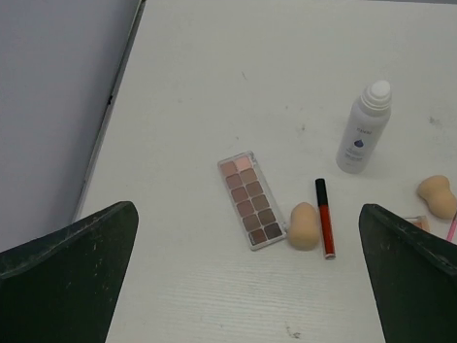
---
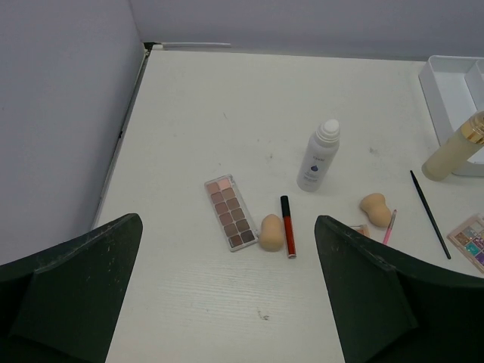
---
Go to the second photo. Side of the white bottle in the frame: right.
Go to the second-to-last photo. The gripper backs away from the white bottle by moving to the left.
